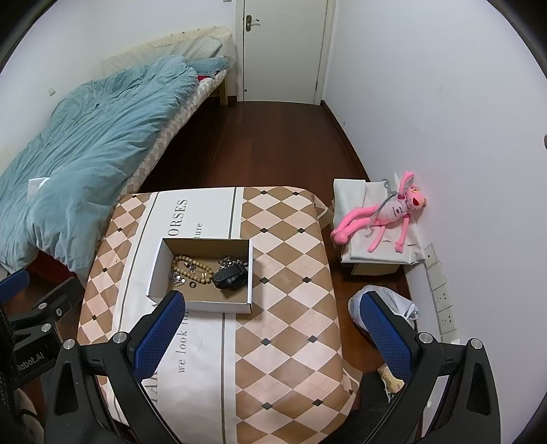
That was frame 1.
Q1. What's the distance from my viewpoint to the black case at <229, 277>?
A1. about 349 mm

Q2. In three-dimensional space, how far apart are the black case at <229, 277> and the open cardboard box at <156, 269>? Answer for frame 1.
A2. about 138 mm

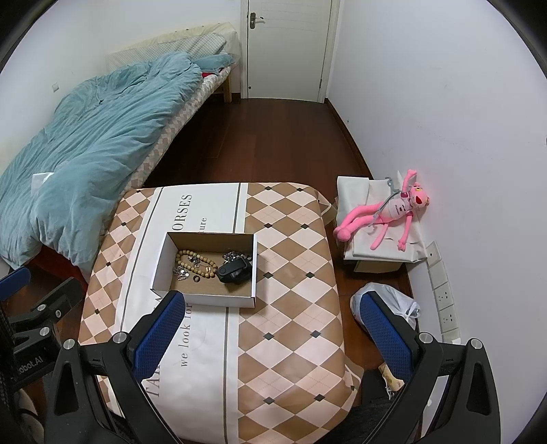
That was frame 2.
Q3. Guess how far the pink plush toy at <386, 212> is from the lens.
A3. about 783 mm

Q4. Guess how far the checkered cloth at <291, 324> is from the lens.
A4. about 355 mm

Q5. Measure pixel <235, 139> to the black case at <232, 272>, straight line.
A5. about 1388 mm

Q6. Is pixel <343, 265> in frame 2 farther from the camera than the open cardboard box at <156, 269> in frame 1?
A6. yep

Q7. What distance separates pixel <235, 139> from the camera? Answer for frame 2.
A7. about 1484 mm

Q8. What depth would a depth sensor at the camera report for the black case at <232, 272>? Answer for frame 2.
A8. about 354 mm

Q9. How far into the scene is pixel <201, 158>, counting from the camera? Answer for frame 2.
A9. about 1334 mm

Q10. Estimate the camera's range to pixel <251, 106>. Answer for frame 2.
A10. about 1873 mm

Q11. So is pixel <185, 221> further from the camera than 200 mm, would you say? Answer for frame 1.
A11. yep

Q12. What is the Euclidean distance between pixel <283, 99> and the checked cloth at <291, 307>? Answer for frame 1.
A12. about 2309 mm

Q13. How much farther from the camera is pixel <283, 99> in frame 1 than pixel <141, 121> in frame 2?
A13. 1433 mm

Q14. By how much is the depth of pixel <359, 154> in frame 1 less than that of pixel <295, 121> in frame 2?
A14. 405 mm

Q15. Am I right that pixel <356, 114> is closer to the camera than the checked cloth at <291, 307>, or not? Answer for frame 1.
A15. nope

